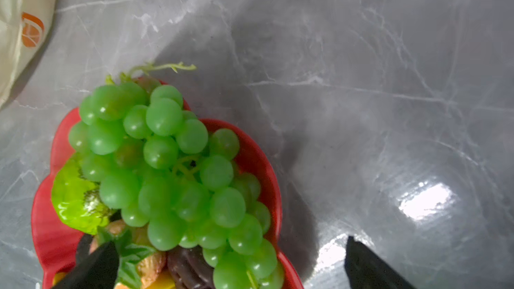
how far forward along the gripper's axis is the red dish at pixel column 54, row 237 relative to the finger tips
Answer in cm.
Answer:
Roughly 9.7 centimetres ahead of the tips.
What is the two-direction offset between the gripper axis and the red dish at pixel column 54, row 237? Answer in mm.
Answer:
It's 170 millimetres to the left and 112 millimetres down in the gripper's frame.
